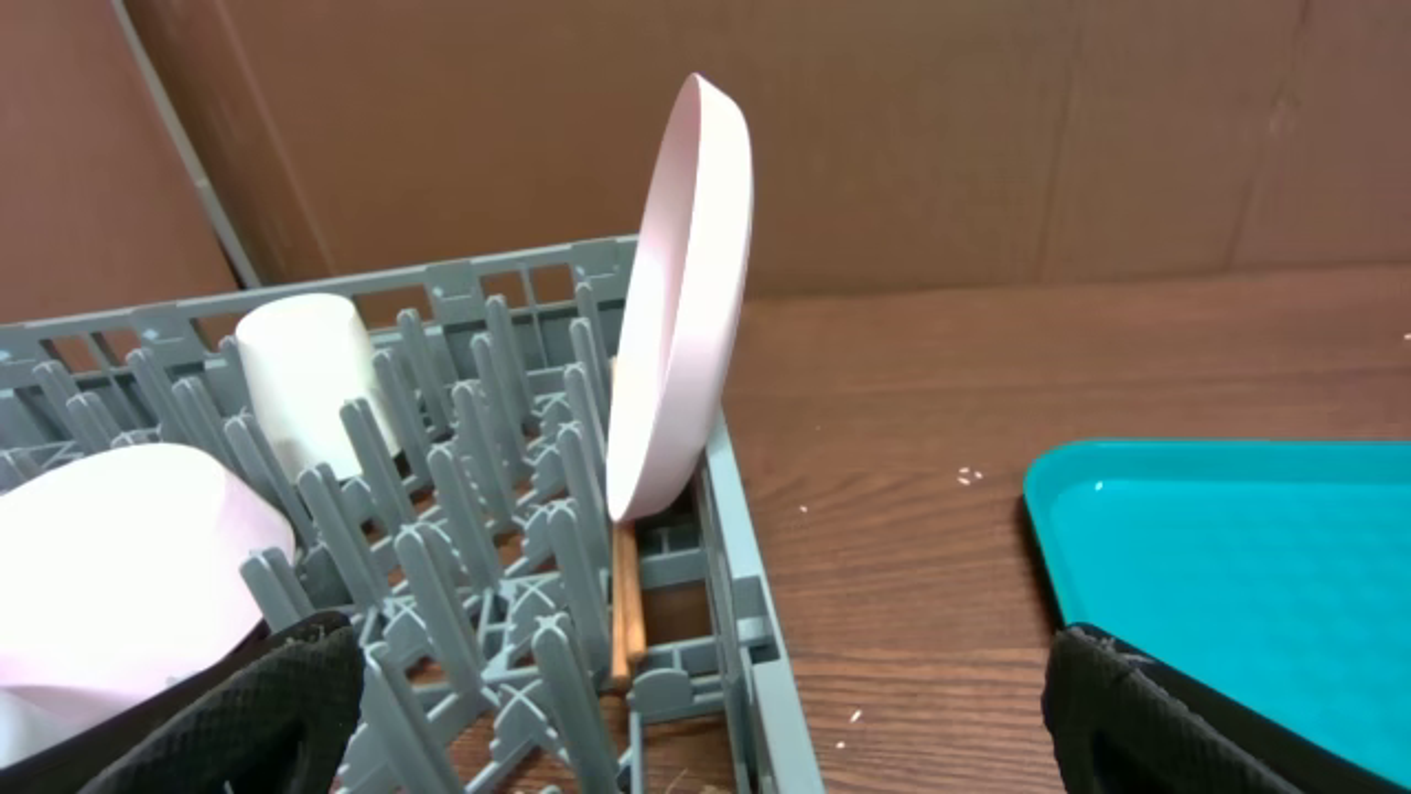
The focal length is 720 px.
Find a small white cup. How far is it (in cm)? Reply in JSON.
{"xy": [300, 338], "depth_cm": 35.5}
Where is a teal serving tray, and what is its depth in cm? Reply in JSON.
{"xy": [1226, 543], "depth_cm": 31.9}
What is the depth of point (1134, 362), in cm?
46.4
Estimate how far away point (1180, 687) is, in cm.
7.4
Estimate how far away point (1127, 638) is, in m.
0.281
